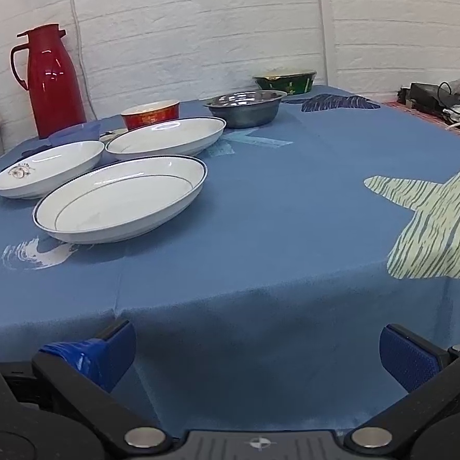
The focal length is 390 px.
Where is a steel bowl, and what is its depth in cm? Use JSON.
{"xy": [242, 108], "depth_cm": 59.3}
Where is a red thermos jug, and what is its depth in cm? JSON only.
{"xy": [53, 89], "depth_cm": 82.5}
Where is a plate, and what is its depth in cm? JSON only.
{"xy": [38, 183], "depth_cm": 42.0}
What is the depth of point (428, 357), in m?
0.10
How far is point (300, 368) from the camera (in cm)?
26.2
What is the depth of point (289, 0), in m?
0.94
